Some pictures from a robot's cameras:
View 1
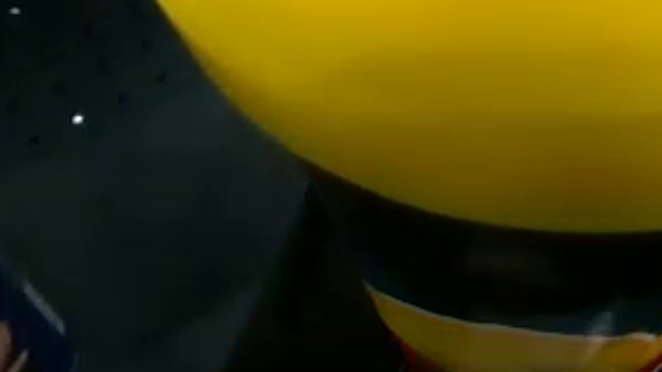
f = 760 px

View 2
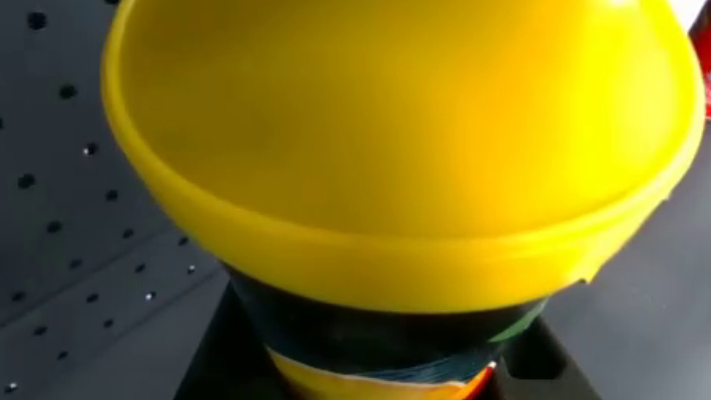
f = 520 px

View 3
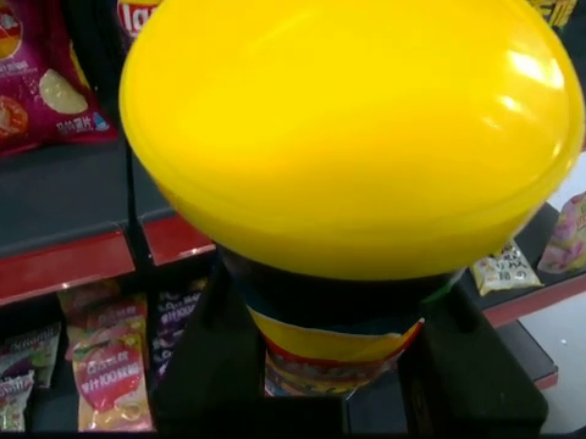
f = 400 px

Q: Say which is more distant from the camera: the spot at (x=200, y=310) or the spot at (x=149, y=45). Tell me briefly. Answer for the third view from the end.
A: It would be the spot at (x=149, y=45).
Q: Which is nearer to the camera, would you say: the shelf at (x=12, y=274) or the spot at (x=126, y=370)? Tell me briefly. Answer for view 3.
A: The shelf at (x=12, y=274), I think.
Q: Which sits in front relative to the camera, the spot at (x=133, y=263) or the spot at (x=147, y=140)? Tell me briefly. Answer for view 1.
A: The spot at (x=133, y=263) is in front.
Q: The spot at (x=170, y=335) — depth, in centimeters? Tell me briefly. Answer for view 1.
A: I'd say 34.4 cm.
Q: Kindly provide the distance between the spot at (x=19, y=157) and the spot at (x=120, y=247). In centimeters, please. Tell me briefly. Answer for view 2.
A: That's roughly 6.4 cm.
